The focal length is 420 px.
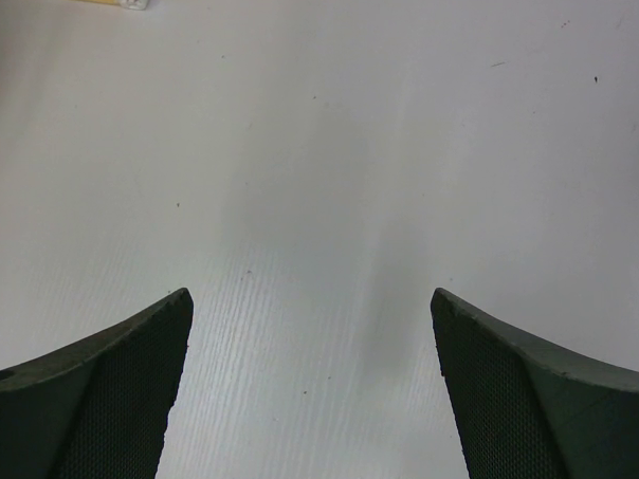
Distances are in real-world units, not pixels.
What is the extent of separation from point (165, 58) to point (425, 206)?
26.2cm

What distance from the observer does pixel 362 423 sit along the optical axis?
0.286m

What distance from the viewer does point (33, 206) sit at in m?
0.350

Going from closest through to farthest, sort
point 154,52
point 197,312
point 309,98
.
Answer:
point 197,312, point 309,98, point 154,52

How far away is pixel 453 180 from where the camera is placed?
0.313 metres

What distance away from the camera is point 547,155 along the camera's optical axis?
309 mm

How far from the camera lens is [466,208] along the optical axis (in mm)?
308

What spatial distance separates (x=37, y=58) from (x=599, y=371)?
1.574ft

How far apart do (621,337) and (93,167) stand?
1.391 feet

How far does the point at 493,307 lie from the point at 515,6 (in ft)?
0.803

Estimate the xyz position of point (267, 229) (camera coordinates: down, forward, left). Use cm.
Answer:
(-0.7, 32.2, 4.1)

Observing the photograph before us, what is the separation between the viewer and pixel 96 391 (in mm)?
84

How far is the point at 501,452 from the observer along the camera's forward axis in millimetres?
93

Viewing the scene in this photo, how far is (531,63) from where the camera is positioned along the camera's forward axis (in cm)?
32.5

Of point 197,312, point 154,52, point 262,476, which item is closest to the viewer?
point 262,476

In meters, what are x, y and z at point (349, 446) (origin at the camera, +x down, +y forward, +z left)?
(0.143, 0.284, -0.021)

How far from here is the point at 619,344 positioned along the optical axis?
27.7 cm

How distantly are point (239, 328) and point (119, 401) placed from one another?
0.218m

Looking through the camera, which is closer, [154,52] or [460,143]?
[460,143]

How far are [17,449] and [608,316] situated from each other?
1.078 feet

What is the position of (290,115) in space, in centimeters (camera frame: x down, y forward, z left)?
(-10.1, 33.9, 2.4)

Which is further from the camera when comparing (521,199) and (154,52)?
(154,52)

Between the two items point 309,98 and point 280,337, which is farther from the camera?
point 309,98
